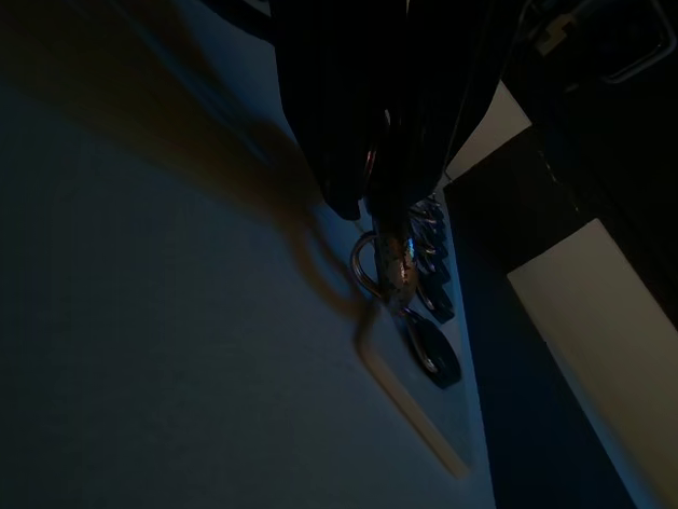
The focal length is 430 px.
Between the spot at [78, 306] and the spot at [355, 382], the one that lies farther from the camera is the spot at [355, 382].
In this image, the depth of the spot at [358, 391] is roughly eighty-seven millimetres.
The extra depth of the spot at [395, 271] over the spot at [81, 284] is twenty-six millimetres.
